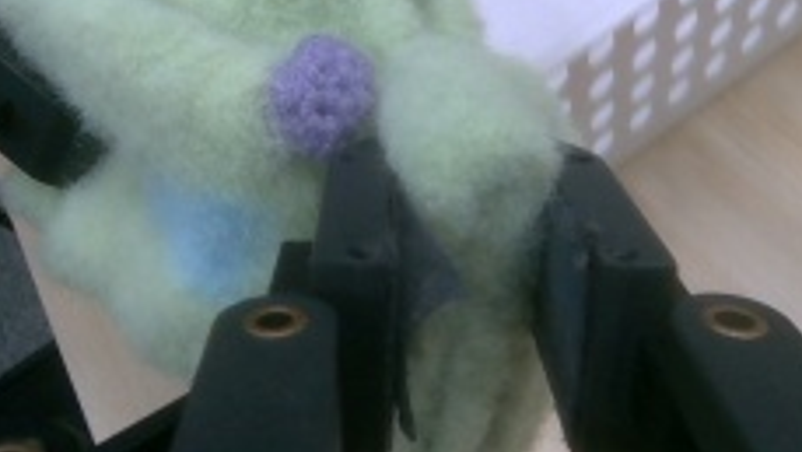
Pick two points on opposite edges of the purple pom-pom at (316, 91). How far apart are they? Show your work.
True size ≈ 1.2 cm
Opposite edges: (285, 64), (356, 127)
Size in the image = √((356 - 285)² + (127 - 64)²) = 95 px
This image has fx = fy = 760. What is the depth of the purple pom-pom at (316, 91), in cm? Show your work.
Depth = focal length · true size / size in the image = 760 · 1.2 / 95 = 9.6 cm
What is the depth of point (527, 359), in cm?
9.6
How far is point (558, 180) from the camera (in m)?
0.09
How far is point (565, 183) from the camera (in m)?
0.09
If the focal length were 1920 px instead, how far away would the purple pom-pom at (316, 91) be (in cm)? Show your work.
Depth = focal length · true size / size in the image = 1920 · 1.2 / 95 = 24.3 cm
